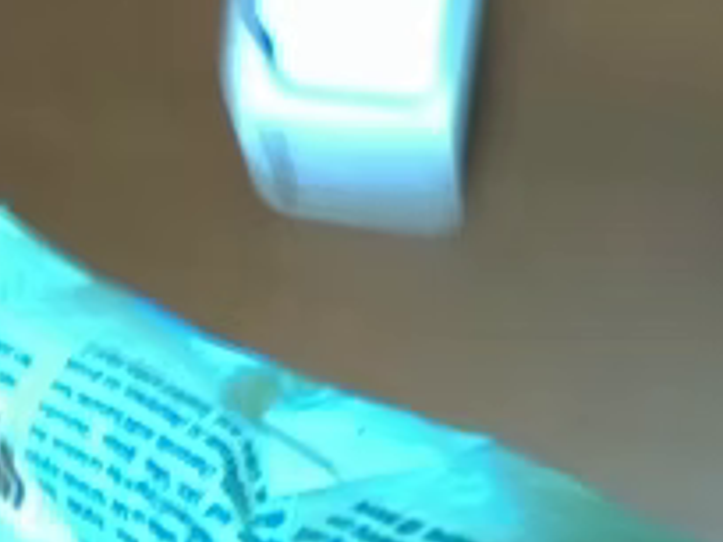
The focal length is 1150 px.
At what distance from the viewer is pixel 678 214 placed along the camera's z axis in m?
0.458

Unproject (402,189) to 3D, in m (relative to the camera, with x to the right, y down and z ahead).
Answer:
(0.018, -0.032, 0.470)

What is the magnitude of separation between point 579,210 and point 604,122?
0.139ft

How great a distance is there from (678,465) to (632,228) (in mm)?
100

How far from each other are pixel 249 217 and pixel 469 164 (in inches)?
3.77

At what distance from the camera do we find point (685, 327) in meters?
0.438

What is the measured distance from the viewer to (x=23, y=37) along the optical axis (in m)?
0.561

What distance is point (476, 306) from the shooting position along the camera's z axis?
1.508 feet

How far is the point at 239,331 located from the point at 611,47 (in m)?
0.199

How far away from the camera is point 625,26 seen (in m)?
0.499

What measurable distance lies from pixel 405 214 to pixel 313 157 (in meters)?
0.047

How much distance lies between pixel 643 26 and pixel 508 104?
0.068m

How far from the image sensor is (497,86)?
499 mm

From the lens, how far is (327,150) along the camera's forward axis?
0.460m

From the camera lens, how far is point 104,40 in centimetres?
55.1

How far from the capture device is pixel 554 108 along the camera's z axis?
490 mm

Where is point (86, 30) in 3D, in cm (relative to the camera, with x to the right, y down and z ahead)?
(-12.6, -11.1, 55.6)

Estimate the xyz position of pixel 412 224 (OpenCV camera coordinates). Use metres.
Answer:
(0.022, -0.018, 0.480)
